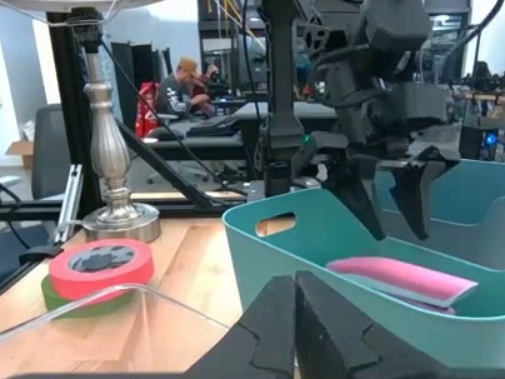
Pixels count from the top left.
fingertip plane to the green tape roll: 297 millimeters.
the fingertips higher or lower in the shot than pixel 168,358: Higher.
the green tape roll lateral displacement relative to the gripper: Left: 188 millimeters.
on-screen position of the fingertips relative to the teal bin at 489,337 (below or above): Above.
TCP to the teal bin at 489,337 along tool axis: 88 millimeters.
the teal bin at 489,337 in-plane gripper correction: Right: 117 millimeters, down: 82 millimeters.
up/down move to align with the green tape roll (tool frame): Down: 202 millimeters.
